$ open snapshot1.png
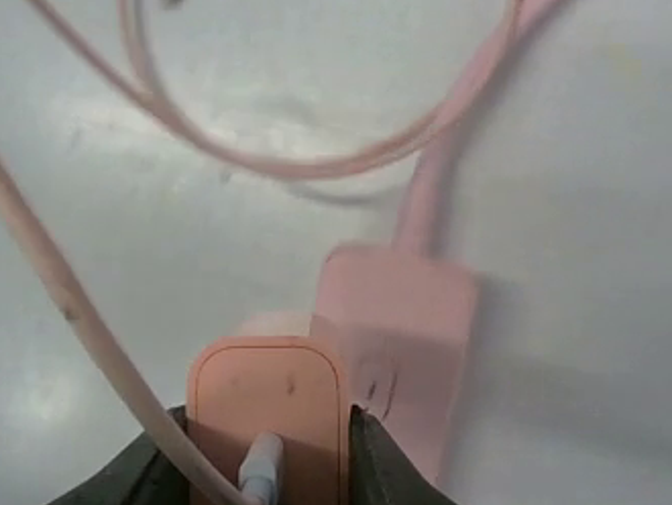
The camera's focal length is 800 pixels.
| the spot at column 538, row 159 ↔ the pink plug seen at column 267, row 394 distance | 14 cm. |
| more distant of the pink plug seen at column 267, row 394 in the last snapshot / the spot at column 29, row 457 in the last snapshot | The spot at column 29, row 457 in the last snapshot. |
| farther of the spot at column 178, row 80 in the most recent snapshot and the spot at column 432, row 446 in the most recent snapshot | The spot at column 178, row 80 in the most recent snapshot. |
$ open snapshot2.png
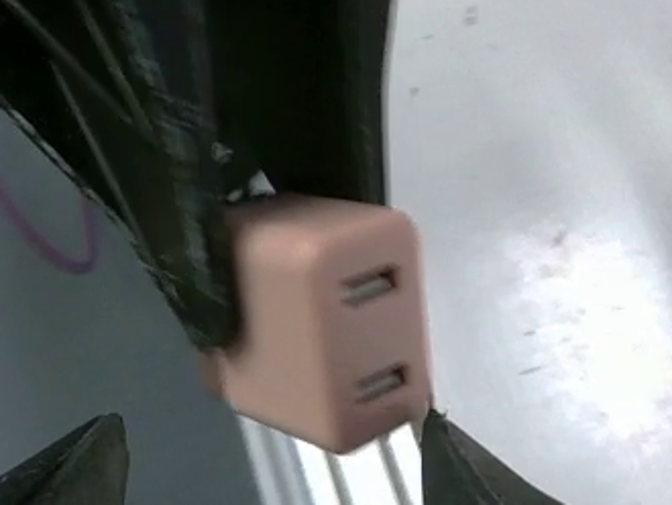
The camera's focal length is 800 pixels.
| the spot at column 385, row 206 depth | 14 cm. |
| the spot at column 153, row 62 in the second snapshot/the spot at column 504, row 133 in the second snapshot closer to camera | The spot at column 153, row 62 in the second snapshot. |
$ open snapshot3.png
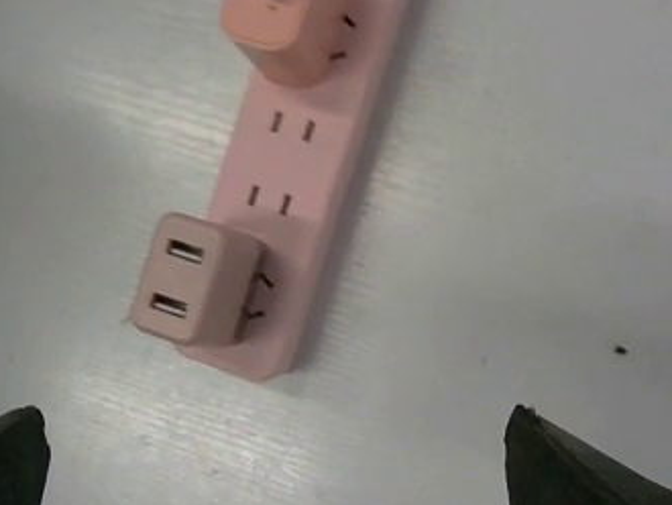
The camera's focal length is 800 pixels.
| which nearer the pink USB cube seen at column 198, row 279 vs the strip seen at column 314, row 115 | The pink USB cube. |
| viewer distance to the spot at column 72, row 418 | 33 cm. |
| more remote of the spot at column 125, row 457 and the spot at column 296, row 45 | The spot at column 125, row 457. |
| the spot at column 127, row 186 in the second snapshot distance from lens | 14 cm. |
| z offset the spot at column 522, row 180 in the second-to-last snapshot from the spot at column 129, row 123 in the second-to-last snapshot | 20 cm. |
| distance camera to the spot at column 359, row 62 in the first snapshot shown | 25 cm. |
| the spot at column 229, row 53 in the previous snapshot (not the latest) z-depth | 14 cm. |
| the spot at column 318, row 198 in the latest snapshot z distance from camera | 29 cm. |
